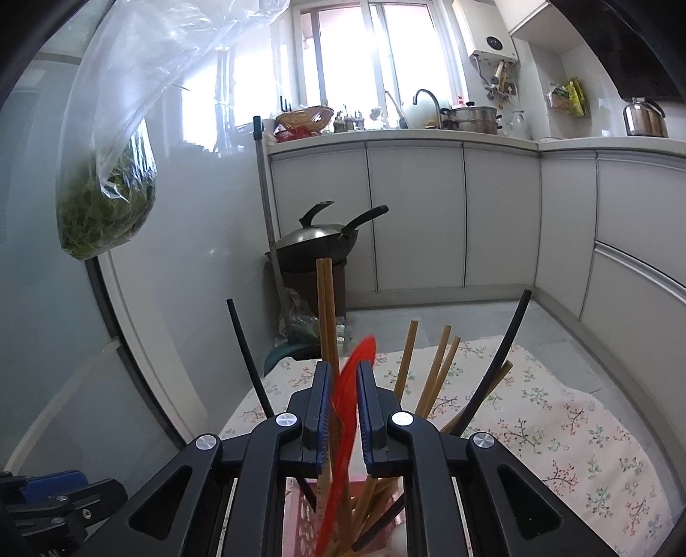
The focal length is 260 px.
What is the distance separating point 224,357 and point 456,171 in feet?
3.47

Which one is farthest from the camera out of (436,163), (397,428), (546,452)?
(436,163)

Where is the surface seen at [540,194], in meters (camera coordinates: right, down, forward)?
(0.892, -0.488, 0.887)

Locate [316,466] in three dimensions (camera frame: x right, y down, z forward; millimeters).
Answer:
(-8, 45, 61)

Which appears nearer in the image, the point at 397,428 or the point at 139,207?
the point at 397,428

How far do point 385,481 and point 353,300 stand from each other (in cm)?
105.9

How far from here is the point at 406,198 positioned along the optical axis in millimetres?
982

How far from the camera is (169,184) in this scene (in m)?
0.41

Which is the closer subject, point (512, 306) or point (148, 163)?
point (148, 163)

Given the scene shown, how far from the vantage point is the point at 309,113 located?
0.93 m

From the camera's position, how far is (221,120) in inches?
22.60

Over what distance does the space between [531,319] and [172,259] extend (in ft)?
4.21

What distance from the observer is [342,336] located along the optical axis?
2.995 feet

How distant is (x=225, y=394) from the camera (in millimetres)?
612

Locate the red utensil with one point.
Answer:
(349, 394)

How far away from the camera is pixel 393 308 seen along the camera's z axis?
1.19 m

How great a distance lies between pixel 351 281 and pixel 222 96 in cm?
89.5

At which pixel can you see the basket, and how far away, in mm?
[300,523], 131 mm

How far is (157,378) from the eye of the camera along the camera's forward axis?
0.884ft
